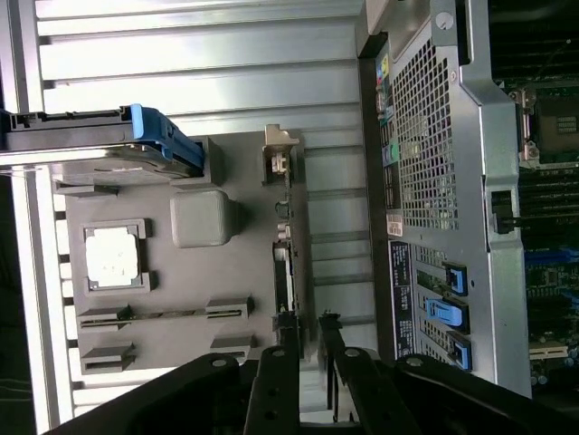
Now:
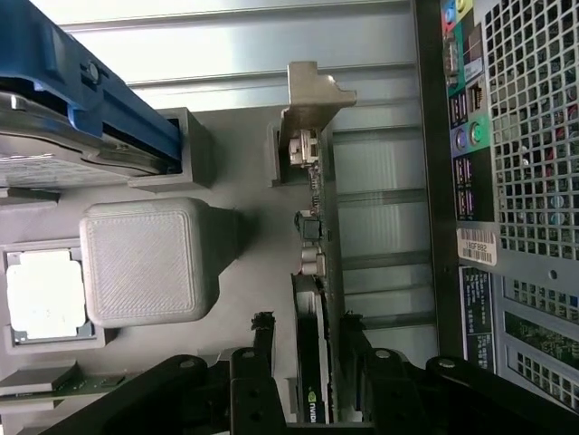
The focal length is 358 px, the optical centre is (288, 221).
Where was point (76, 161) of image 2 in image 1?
[151, 171]
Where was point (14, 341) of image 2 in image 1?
[90, 288]
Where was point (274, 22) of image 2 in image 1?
[265, 73]
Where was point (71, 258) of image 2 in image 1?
[128, 232]
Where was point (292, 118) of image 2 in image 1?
[269, 149]
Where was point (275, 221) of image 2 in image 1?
[264, 209]
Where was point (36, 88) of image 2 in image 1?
[156, 143]
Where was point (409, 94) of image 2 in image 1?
[356, 123]
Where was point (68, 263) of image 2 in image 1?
[126, 235]
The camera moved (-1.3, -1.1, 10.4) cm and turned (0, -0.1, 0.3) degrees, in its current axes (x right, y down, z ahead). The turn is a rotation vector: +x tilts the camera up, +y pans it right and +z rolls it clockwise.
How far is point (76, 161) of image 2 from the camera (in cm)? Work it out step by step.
Same point in image 1: (151, 171)
Lens distortion: small
Without the rotation = (151, 171) rotated by (0, 0.1, -0.3) degrees = (151, 172)
Disparity in x = 151 - 76 = 75 px
Pixels from centre = 151 - 288 = -137 px
Depth = (focal length * move right - pixels from centre * move ahead) / disparity = (358 * (-1.3) - (-137) * 10.4) / 75 = (-465.4 - (-1424.8)) / 75 = 959.4 / 75 = 12.8 cm
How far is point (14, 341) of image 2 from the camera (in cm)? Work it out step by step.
Same point in image 1: (90, 288)
Lens distortion: small
Without the rotation = (90, 288) rotated by (0, 0.1, -0.3) degrees = (91, 289)
Disparity in x = 91 - 14 = 77 px
Pixels from centre = 91 - 288 = -197 px
Depth = (focal length * move right - pixels from centre * move ahead) / disparity = (358 * (-1.3) - (-197) * 10.4) / 77 = (-465.4 - (-2048.8)) / 77 = 1583.4 / 77 = 20.6 cm
